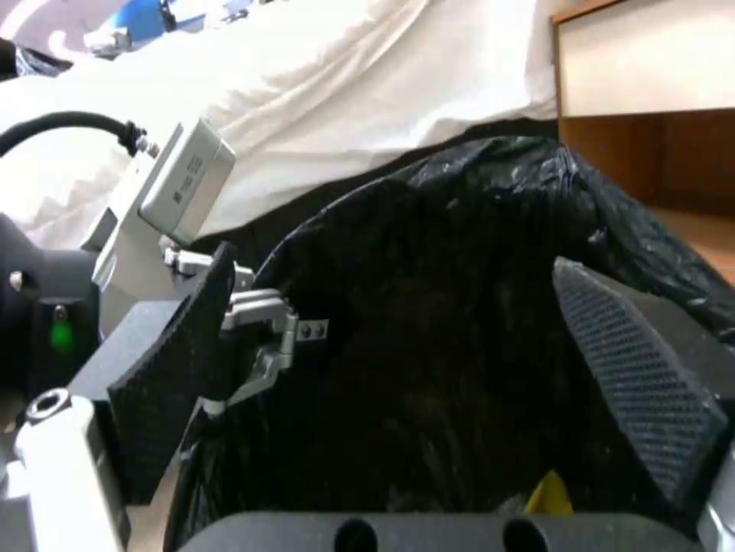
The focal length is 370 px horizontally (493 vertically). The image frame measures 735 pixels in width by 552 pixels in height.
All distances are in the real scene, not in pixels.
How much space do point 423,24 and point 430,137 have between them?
143 mm

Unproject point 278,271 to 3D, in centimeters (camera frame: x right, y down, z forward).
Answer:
(-4.8, -0.2, 19.9)

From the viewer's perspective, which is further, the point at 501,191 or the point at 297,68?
the point at 297,68

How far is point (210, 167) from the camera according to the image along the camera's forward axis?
6.16 inches

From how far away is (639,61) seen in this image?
2.002ft

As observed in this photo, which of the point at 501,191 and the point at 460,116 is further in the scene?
the point at 460,116

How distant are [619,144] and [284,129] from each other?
752mm

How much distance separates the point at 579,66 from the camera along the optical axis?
0.717 m

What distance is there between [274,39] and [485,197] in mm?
462

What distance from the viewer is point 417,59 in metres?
0.647

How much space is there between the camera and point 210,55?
516 mm

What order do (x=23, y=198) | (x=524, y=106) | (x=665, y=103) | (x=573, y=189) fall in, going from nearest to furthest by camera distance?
(x=573, y=189)
(x=23, y=198)
(x=665, y=103)
(x=524, y=106)

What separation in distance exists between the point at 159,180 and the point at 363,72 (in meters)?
0.506

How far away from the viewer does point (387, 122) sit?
2.103 feet

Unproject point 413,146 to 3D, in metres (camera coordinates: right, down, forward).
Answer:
(0.078, -0.170, 0.661)

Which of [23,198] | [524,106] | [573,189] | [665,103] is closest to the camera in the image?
[573,189]

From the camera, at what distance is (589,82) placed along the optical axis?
27.84 inches

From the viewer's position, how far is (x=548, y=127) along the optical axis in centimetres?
80.5

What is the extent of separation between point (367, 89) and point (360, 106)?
24mm

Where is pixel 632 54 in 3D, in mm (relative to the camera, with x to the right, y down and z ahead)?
(439, -276, 617)

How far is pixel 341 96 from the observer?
1.953 ft

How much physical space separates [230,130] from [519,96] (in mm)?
537
